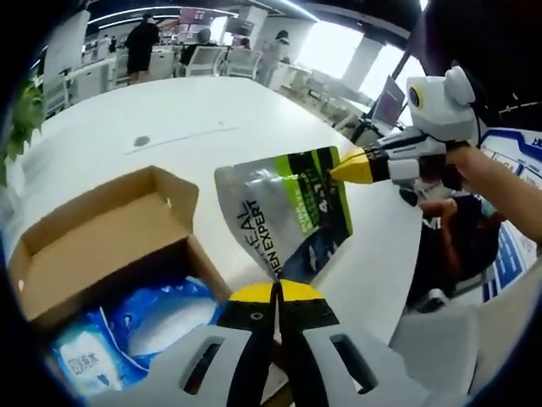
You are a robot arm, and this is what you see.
Depth to the point at column 252, row 82, please. Report lengths in centimeters. Round it. Say it as you would aloud.
Answer:
Eighty-six centimetres
What's farther from the viewpoint: the point at column 285, row 302 or the point at column 285, row 164?
Answer:
The point at column 285, row 164
Quick sanity check: the point at column 373, row 95 more than 100 centimetres out from the camera? (Y/N)
Answer:
Y
At what distance from the camera does the point at column 232, row 246 appear in centimeters? Round it. Say it as you would aloud.
Answer:
Twenty-three centimetres
What is the true 3D distance from the point at column 373, row 95 to the point at column 337, row 200 in centimeters? Round it. Say it as you would aloud.
Answer:
Four hundred eighty-one centimetres
